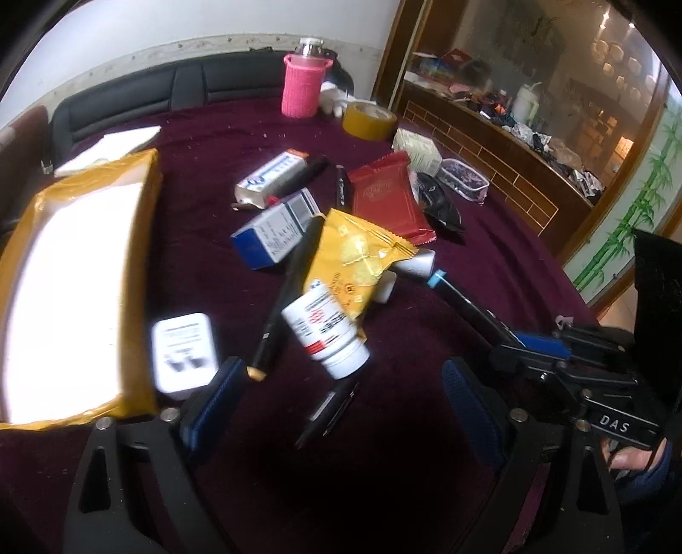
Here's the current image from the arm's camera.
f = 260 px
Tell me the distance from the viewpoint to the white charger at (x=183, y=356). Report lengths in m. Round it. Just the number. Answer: 0.13
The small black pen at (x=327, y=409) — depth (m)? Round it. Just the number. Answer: 0.15
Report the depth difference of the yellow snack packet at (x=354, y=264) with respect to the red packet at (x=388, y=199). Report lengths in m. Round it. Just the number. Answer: -0.06
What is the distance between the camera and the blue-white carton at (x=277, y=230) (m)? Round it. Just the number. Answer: 0.19
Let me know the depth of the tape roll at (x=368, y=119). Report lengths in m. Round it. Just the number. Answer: 0.42
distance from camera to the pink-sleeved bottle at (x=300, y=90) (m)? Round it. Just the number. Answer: 0.40
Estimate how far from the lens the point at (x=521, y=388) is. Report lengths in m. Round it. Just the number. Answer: 0.19
